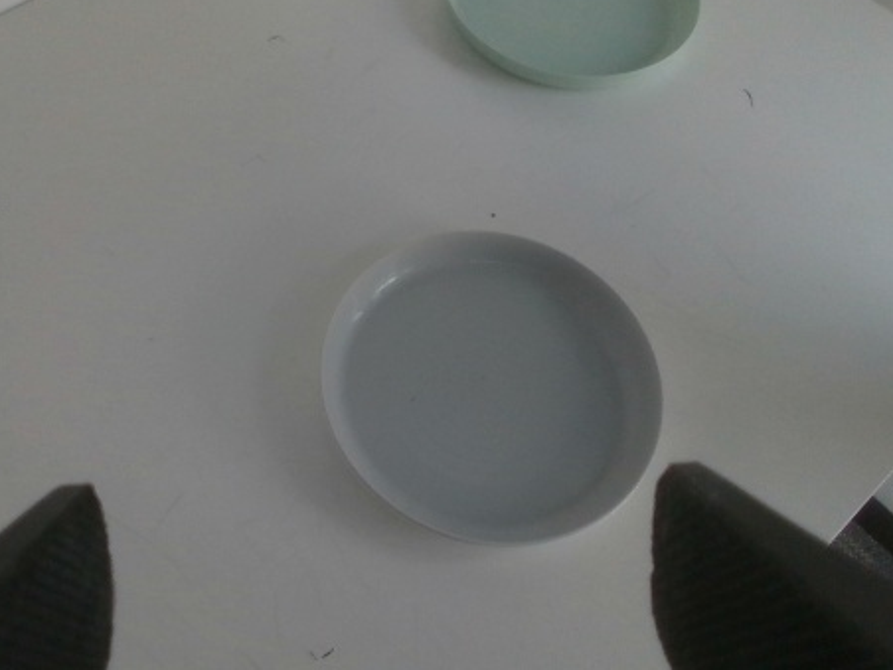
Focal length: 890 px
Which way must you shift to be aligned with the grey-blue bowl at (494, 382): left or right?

Going by the photo, right.

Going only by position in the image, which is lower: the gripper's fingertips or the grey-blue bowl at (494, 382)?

In the image, the gripper's fingertips appear lower than the grey-blue bowl at (494, 382).

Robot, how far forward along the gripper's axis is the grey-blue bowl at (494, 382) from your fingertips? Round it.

Estimated 36 cm.

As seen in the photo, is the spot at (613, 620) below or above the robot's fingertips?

The spot at (613, 620) appears below the robot's fingertips in the photo.

